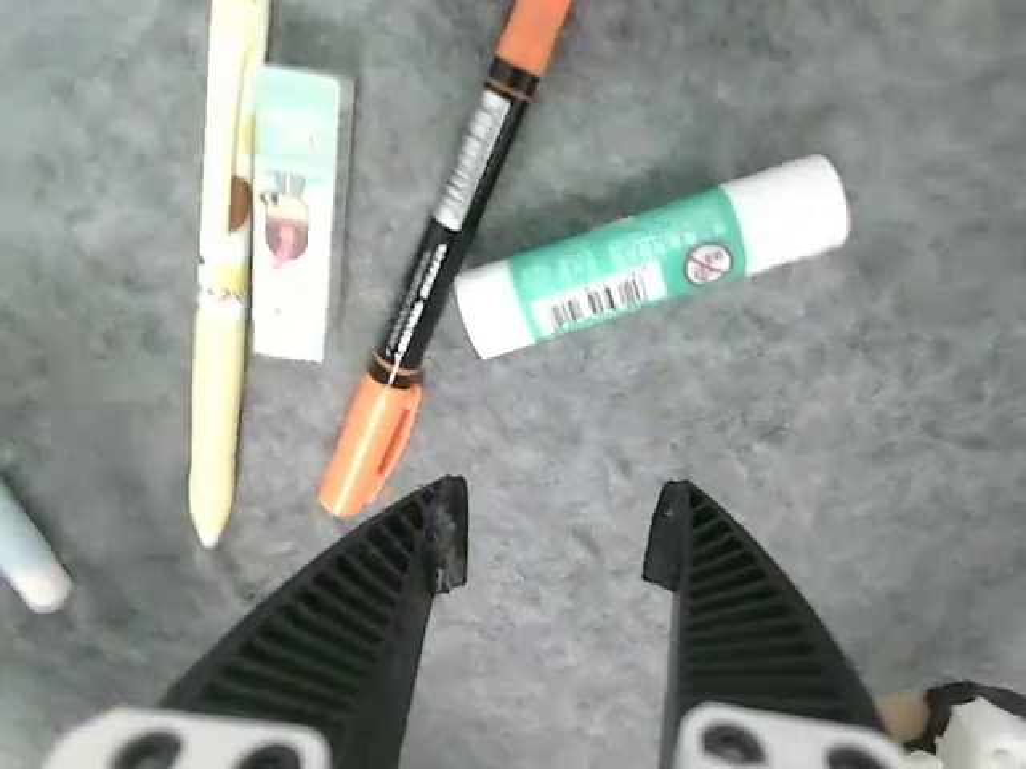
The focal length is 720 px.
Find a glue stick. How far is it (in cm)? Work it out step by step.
Position in the image: (650, 258)
Opposite edges: (464, 321), (844, 194)
Apparent size = sqrt((844 - 464)^2 + (321 - 194)^2) = 401 px
Physical size: about 8.1 cm
Distance from the camera = focal length * physical size / apparent size = 720 * 8.1 / 401 = 14.5 cm
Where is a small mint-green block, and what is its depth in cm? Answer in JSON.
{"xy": [300, 210], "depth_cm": 14.7}
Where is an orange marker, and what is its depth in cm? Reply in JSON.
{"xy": [441, 273], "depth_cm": 16.1}
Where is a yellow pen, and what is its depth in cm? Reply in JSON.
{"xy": [222, 273], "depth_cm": 15.9}
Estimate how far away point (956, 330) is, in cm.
17.4
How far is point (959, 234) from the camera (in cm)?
16.5
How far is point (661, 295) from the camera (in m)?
0.153
